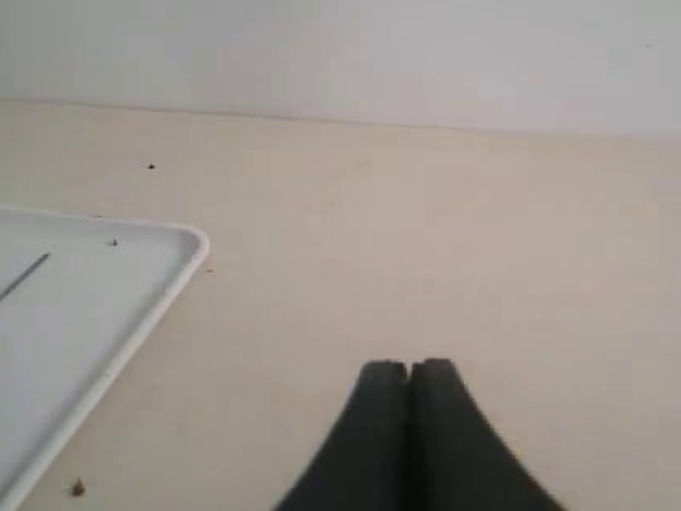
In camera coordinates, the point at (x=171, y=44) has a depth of 698mm.
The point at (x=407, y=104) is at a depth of 677mm.
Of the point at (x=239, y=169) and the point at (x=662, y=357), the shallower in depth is the point at (x=662, y=357).
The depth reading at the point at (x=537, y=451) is 368mm.
